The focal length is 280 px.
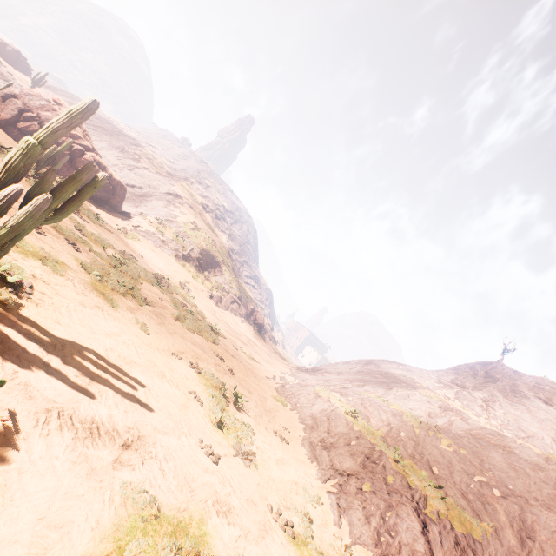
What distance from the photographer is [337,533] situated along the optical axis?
7.73m

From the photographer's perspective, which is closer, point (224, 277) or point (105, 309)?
point (105, 309)

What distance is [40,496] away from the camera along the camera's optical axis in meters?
3.13

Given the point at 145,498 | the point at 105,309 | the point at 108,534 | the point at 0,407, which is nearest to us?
the point at 108,534

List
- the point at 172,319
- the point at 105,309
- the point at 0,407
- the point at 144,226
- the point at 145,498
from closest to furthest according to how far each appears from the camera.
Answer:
the point at 0,407 < the point at 145,498 < the point at 105,309 < the point at 172,319 < the point at 144,226

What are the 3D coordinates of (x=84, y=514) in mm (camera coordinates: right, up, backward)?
(-2306, -2824, -3316)

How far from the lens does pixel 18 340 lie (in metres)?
4.83

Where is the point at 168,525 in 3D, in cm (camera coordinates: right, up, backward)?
(-161, -362, -407)

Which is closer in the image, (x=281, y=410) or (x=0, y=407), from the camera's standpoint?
(x=0, y=407)

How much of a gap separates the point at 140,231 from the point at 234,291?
55.6ft

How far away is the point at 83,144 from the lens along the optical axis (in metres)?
24.1

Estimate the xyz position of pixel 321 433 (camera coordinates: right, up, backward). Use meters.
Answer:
(2.15, -7.60, -13.63)

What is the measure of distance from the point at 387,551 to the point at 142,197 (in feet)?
149

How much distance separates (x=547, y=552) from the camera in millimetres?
10305

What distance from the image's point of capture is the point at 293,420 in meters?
14.1

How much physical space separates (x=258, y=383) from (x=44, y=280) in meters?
12.7

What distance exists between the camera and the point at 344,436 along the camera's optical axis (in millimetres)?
13375

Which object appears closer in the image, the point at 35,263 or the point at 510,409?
the point at 35,263

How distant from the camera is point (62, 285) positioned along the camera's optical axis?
25.5ft

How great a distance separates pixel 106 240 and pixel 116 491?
52.0 ft

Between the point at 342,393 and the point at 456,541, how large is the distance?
37.5 feet

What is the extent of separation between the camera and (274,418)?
13109 millimetres

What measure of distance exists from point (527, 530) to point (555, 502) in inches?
99.3
